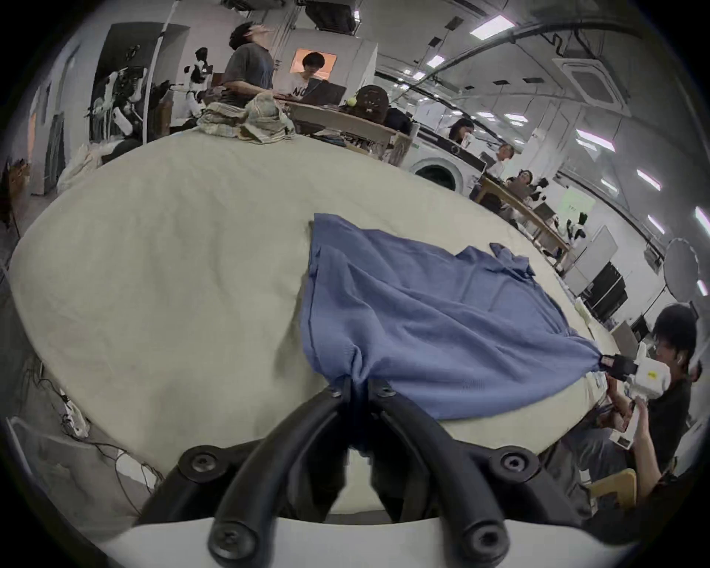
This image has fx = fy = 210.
### the depth at pixel (286, 222)?
24.1 centimeters

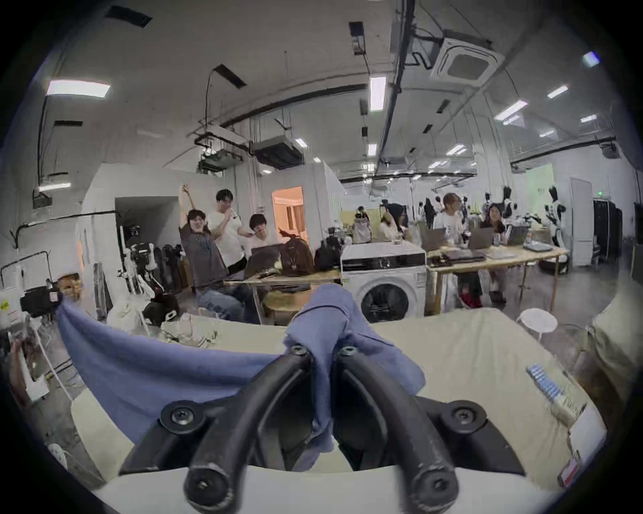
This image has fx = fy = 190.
### the depth at pixel (290, 175)?
600.0 centimeters

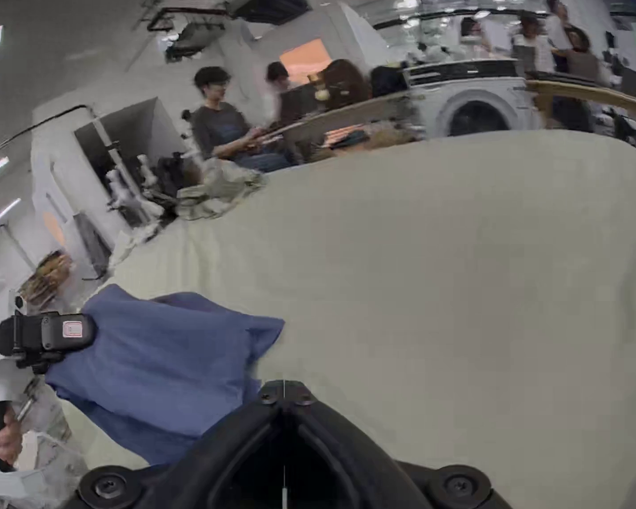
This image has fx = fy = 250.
### the depth at pixel (236, 265)?
49.0 centimeters

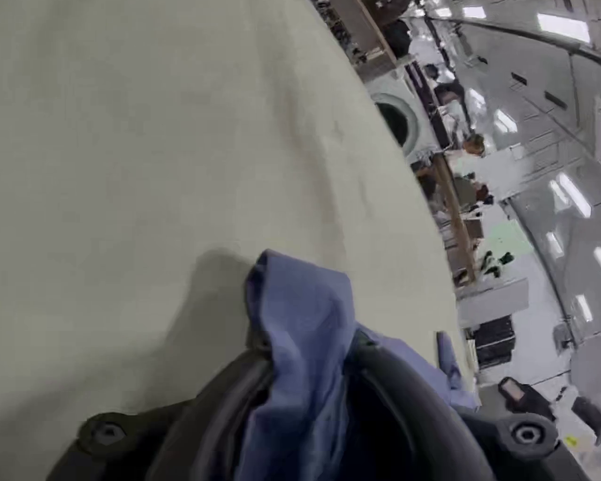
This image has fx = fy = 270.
### the depth at pixel (436, 194)?
163.4 centimeters

